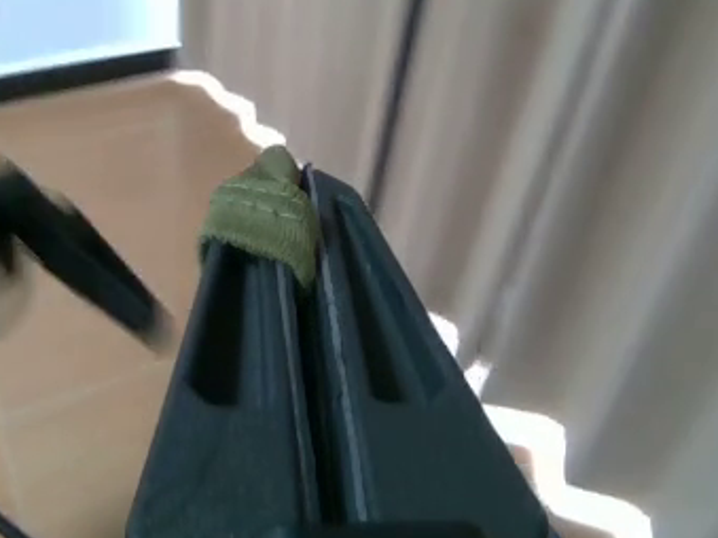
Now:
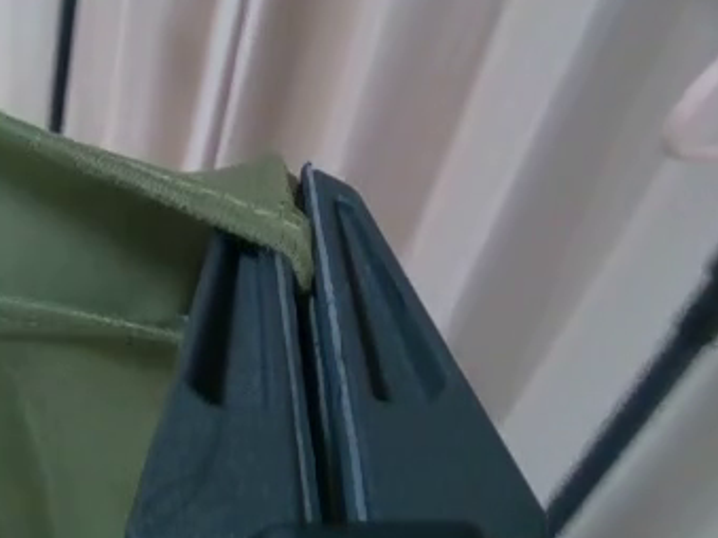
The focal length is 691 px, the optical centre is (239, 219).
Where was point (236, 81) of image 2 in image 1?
[601, 67]
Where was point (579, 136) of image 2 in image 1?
out of view
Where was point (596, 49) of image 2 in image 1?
out of view
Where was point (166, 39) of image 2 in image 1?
[522, 22]
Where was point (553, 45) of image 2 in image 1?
out of view
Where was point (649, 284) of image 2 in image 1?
out of view
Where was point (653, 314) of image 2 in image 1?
out of view
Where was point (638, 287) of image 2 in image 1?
out of view
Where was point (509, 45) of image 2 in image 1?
out of view
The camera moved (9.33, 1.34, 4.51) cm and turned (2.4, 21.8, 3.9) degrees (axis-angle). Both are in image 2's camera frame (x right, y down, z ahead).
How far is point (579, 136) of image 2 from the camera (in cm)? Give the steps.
Same point in image 1: out of view, so can't triangulate
Estimated depth ≈ 67.5 cm
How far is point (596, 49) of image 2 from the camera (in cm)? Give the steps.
Same point in image 1: out of view, so can't triangulate
Estimated depth ≈ 64.3 cm
